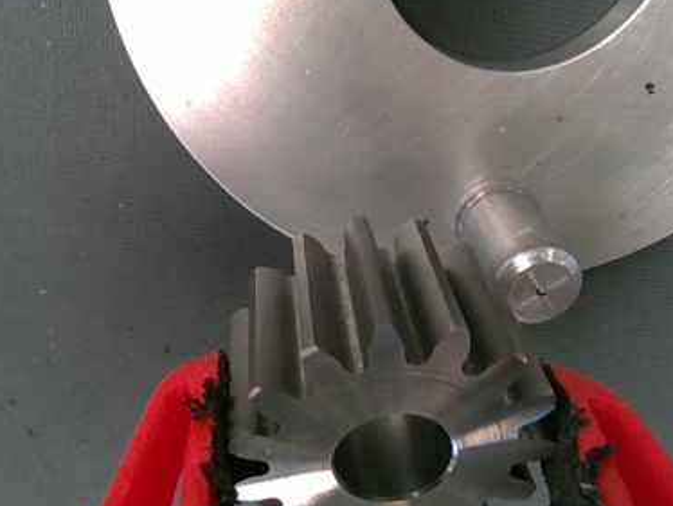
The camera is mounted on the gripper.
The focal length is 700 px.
The bare carrier pin located at 519,253: less than 200 millimeters from camera?
Yes.
Work out how far the spot at 580,353 is from the camera's viewpoint. Report lengths in mm.
The camera is 159 millimeters from the spot at 580,353.
Is the spot at 632,0 nearer the camera than the spot at 269,294, or is it the reverse?
The spot at 269,294 is closest.
